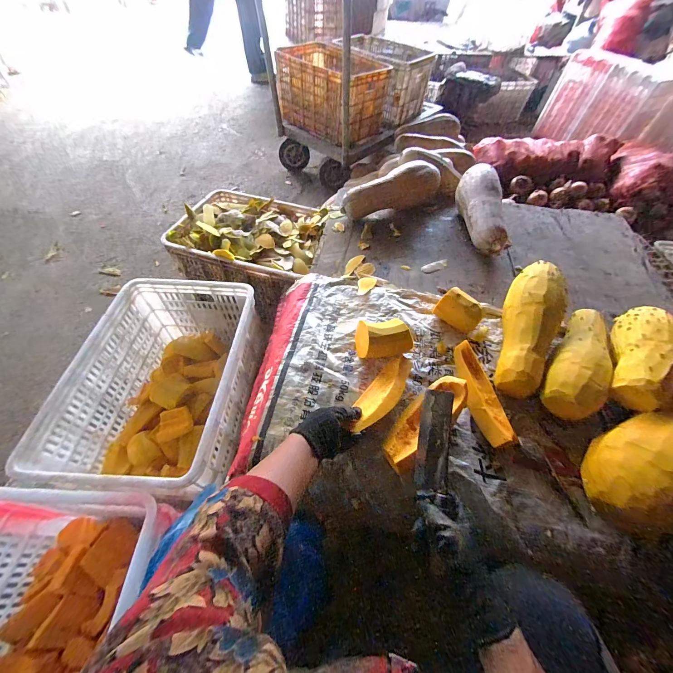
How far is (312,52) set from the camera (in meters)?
1.632

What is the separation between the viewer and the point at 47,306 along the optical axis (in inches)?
42.88

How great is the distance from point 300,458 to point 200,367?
23.77 inches

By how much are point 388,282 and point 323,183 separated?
113.1 cm

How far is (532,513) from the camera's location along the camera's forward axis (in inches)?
20.08

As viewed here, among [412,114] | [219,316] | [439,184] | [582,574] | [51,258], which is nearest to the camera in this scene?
[582,574]

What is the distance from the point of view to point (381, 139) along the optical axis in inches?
68.30

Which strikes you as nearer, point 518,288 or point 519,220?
point 518,288

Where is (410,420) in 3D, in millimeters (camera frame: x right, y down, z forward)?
(138, 156, 564)

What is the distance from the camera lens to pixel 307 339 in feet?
2.177

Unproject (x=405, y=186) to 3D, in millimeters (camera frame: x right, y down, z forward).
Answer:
(229, -500, 1009)

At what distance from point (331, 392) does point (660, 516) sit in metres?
0.520

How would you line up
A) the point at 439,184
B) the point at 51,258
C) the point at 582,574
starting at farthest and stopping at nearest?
the point at 51,258 > the point at 439,184 > the point at 582,574

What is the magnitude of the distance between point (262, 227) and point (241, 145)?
1.424 metres

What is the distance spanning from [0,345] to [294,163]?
153.8cm

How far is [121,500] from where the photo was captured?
1.695 ft

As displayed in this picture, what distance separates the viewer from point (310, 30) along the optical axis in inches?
82.48

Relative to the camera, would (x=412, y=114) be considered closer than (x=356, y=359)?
No

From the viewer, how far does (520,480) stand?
532mm

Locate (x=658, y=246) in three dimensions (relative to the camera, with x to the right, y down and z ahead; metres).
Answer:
(1.229, -0.343, 1.153)

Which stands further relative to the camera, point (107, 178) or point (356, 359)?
point (107, 178)

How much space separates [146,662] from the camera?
0.549 feet

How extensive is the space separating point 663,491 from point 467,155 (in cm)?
132.9
